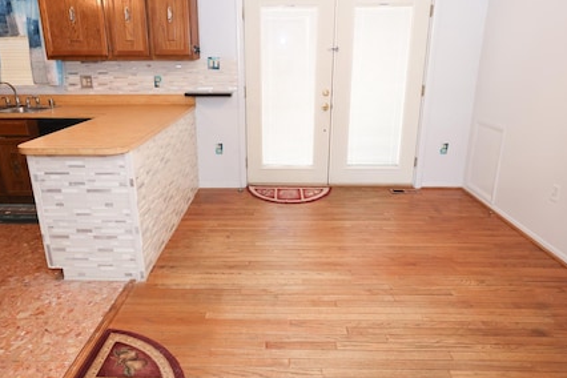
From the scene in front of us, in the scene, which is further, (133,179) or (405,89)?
(405,89)

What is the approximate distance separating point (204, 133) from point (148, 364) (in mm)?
2700

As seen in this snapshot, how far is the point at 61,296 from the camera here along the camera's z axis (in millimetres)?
2340

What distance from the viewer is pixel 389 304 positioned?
2.37m

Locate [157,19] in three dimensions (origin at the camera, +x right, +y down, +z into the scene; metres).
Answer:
(-1.18, -1.59, 3.38)

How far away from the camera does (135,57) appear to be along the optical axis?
11.5ft

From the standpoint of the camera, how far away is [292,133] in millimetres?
4174

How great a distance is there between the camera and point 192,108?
3809 mm

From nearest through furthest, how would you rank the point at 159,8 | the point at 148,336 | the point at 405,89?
the point at 148,336 < the point at 159,8 < the point at 405,89

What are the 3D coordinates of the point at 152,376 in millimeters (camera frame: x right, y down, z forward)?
(-632, 892, 1806)

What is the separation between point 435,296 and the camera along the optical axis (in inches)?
96.6

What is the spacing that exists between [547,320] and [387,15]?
2996 millimetres

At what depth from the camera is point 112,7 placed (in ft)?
11.0

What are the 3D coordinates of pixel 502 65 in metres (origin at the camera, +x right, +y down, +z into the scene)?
(2.02, -1.15, 3.54)

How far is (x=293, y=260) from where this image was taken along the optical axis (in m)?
2.83

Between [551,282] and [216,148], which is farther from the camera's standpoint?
[216,148]

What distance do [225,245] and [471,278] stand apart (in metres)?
1.79

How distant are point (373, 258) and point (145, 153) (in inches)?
71.5

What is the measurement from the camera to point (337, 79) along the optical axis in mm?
3968

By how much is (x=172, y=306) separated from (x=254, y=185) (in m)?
2.21

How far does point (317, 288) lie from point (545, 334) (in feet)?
4.15

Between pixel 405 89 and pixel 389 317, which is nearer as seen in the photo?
pixel 389 317

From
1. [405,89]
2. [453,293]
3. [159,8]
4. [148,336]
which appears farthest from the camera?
[405,89]
